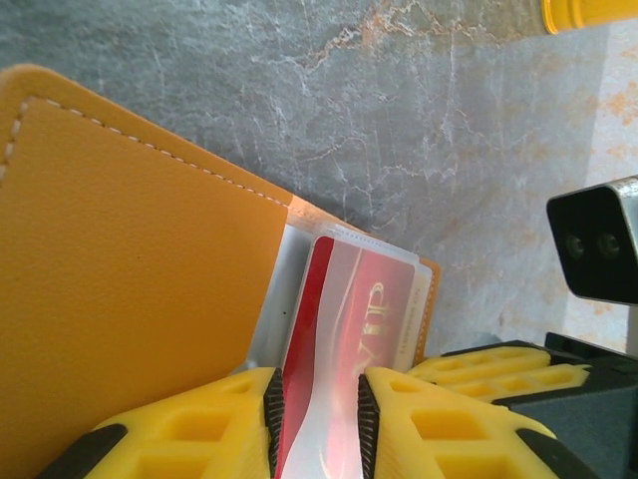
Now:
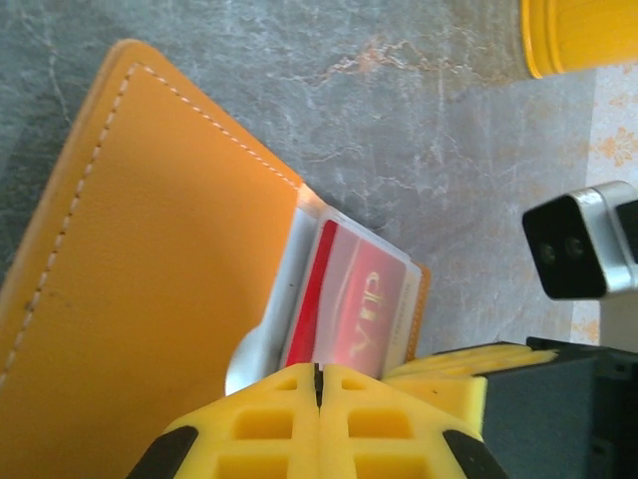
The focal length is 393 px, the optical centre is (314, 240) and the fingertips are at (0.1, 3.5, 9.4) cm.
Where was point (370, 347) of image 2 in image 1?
[375, 363]
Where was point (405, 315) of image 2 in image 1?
[414, 321]
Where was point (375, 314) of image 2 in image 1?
[380, 327]
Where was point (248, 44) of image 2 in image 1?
[225, 21]
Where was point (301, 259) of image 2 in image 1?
[294, 283]
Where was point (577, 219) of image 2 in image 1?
[617, 213]
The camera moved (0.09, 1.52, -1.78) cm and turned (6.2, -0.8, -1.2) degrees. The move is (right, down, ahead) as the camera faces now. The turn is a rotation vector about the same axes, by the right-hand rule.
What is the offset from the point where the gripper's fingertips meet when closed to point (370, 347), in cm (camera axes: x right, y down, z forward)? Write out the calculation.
In image 1: (375, 363)
Lens distortion: small
Without the rotation = (375, 363) rotated by (-6.2, 0.8, 1.2) degrees = (380, 413)
Shift in y = 413 - 347 = 66 px
Pixels from centre = 413 - 240 = 173 px
Depth = (focal length * move down - pixels from centre * move ahead) / shift = (393 * 1.52 - 173 * (-1.78)) / 66 = (597.36 - (-307.94)) / 66 = 905.3 / 66 = 13.7 cm
Right of the camera = (x - centre x) * depth / focal length = (370 - 314) * 13.7 / 393 = 2.0 cm
Down from the camera = (y - centre y) * depth / focal length = (347 - 240) * 13.7 / 393 = 3.7 cm
From the fingertips = (right, down, depth) - fingertips = (2.0, 3.7, 13.7) - (0.1, 3.5, 9.4) = (1.9, 0.2, 4.3) cm
If I closed now, would that point be between the fingertips? no
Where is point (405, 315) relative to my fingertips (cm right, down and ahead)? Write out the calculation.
In image 1: (414, 321)
Lens distortion: small
Without the rotation = (414, 321) rotated by (-6.2, 0.8, 1.2) degrees = (421, 369)
Shift in y = 369 - 315 = 54 px
Pixels from centre = 369 - 240 = 129 px
Depth = (focal length * move down - pixels from centre * move ahead) / shift = (393 * 1.52 - 129 * (-1.78)) / 54 = (597.36 - (-229.62)) / 54 = 826.98 / 54 = 15.3 cm
Right of the camera = (x - centre x) * depth / focal length = (405 - 314) * 15.3 / 393 = 3.5 cm
Down from the camera = (y - centre y) * depth / focal length = (315 - 240) * 15.3 / 393 = 2.9 cm
From the fingertips = (right, down, depth) - fingertips = (3.5, 2.9, 15.3) - (0.1, 3.5, 9.4) = (3.4, -0.6, 5.9) cm
If I closed now, would that point be between the fingertips? no
